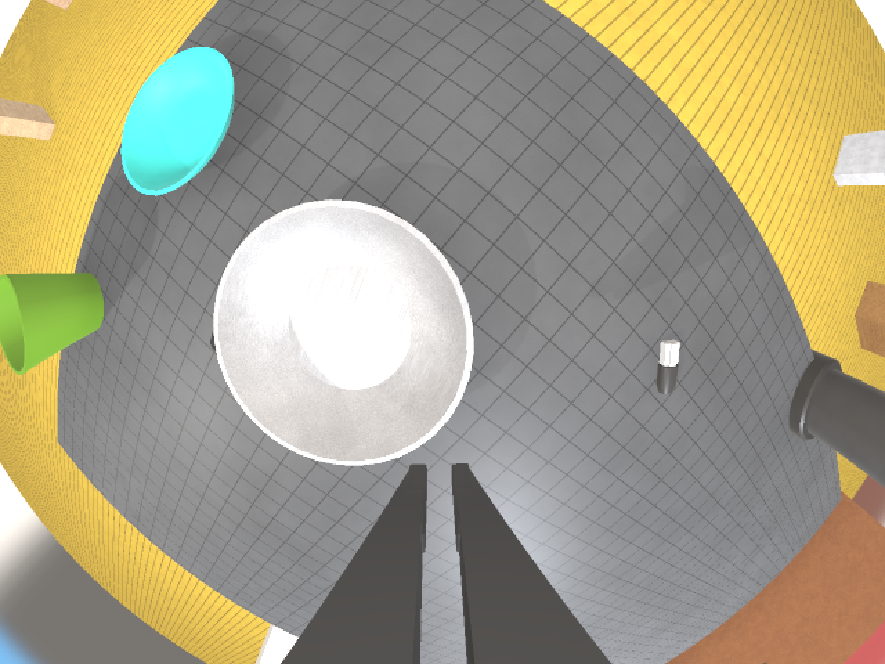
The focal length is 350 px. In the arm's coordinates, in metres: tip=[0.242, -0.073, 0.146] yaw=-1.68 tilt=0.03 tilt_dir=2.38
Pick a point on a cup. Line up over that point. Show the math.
Cup: at (62, 314)
Spot straight below the gripper: (440, 400)
Gap right in the picture ≈ -0.273 m
Gap up in the picture ≈ 0.057 m
Picture right, in the arm's axes = (cos(yaw), sin(yaw)) = (cos(-1.68), sin(-1.68)) = (-0.109, -0.994)
Picture up, in the arm's axes = (-sin(yaw), cos(yaw)) = (0.994, -0.109)
Move = gap right × picture right + gap up × picture up = -0.273 × (-0.109, -0.994) + 0.057 × (0.994, -0.109) = (0.086, 0.265) m
Goal = tip + move = (0.242, -0.073) + (0.086, 0.265) = (0.328, 0.192) m
Distance to move = √(0.086² + 0.265²) = 0.279 m
Already lined up (within 0.02 m)? 0.279 ≥ 0.02, so no
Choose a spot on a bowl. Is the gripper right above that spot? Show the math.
Bowl: at (343, 332)
Spot straight below the gripper: (440, 400)
Gap right in the picture ≈ -0.055 m
Gap up in the picture ≈ 0.030 m
Picture right, in the arm's axes = (cos(yaw), sin(yaw)) = (cos(-1.68), sin(-1.68)) = (-0.109, -0.994)
Picture up, in the arm's axes = (-sin(yaw), cos(yaw)) = (0.994, -0.109)
Move = gap right × picture right + gap up × picture up = -0.055 × (-0.109, -0.994) + 0.030 × (0.994, -0.109) = (0.036, 0.051) m
Goal = tip + move = (0.242, -0.073) + (0.036, 0.051) = (0.278, -0.022) m
Distance to move = √(0.036² + 0.051²) = 0.062 m
Lined up (within 0.02 m)? 0.062 ≥ 0.02, so no
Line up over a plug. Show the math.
Plug: at (668, 367)
Spot straight below the gripper: (440, 400)
Gap right in the picture ≈ 0.147 m
Gap up in the picture ≈ 0.007 m
Picture right, in the arm's axes = (cos(yaw), sin(yaw)) = (cos(-1.68), sin(-1.68)) = (-0.109, -0.994)
Picture up, in the arm's axes = (-sin(yaw), cos(yaw)) = (0.994, -0.109)
Move = gap right × picture right + gap up × picture up = 0.147 × (-0.109, -0.994) + 0.007 × (0.994, -0.109) = (-0.009, -0.147) m
Goal = tip + move = (0.242, -0.073) + (-0.009, -0.147) = (0.233, -0.220) m
Distance to move = √((-0.009)² + (-0.147)²) = 0.147 m
Already lined up (within 0.02 m)? 0.147 ≥ 0.02, so no
